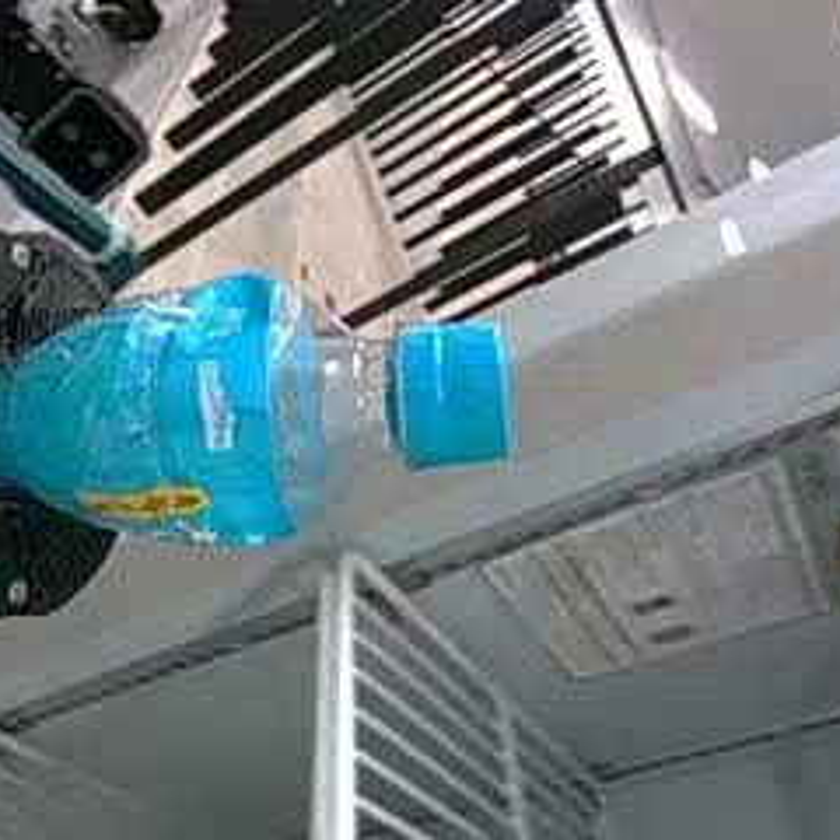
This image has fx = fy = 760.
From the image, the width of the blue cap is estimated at 1.7 cm.
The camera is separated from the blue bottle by 10.9 cm.
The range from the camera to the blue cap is 11.2 cm.
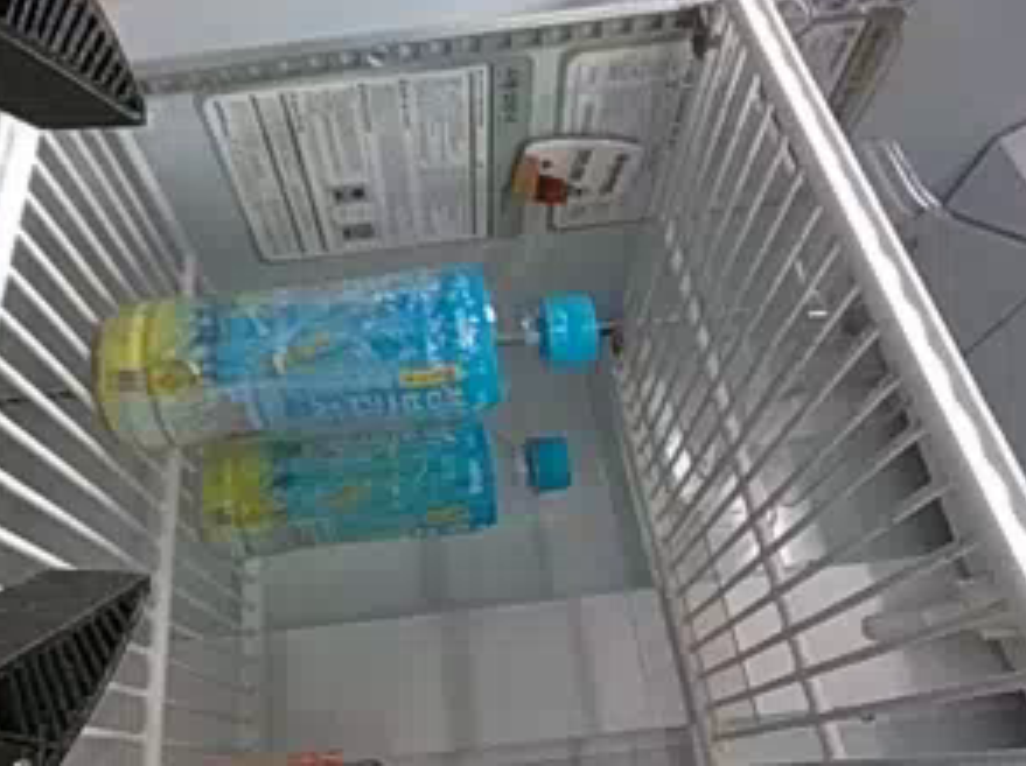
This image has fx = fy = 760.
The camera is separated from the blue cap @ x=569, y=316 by 32.0 cm.
